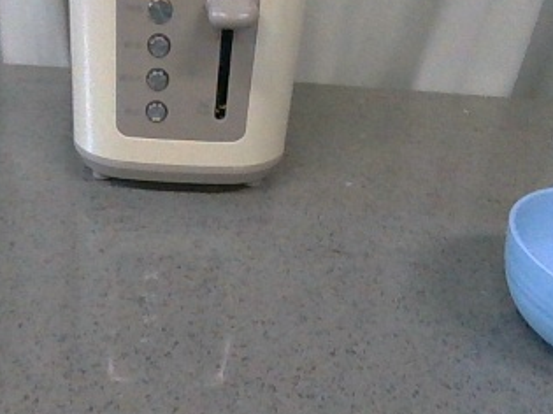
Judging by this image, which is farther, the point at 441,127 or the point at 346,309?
the point at 441,127

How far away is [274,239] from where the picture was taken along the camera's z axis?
0.453 meters

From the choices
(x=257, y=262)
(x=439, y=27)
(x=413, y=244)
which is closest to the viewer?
(x=257, y=262)

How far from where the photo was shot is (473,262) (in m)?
0.454

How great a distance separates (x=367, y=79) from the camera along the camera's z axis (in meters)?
0.759

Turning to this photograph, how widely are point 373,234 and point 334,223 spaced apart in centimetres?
2.6

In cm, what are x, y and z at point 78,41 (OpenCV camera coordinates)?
(-12.4, -10.4, 44.1)

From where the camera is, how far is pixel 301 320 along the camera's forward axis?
0.378 metres

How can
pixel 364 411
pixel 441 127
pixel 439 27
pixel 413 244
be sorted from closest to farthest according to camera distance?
1. pixel 364 411
2. pixel 413 244
3. pixel 441 127
4. pixel 439 27

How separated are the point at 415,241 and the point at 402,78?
1.065 feet

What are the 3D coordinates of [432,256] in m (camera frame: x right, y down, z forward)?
(0.096, 0.032, 0.455)

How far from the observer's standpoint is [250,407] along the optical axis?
31.0 centimetres

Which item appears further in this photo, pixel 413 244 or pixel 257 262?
pixel 413 244

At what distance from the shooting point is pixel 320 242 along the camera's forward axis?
0.456 meters

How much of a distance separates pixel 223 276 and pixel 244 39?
0.466 ft

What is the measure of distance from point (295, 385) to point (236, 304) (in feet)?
0.227

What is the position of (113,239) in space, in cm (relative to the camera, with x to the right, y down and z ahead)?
(-10.2, 2.0, 43.0)

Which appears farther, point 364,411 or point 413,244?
point 413,244

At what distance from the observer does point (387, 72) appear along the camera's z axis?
0.757 meters

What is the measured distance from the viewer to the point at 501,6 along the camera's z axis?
27.75 inches

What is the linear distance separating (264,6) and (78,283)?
0.194 m

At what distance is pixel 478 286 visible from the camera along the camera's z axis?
1.406 feet

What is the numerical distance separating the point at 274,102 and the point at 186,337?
0.593 ft
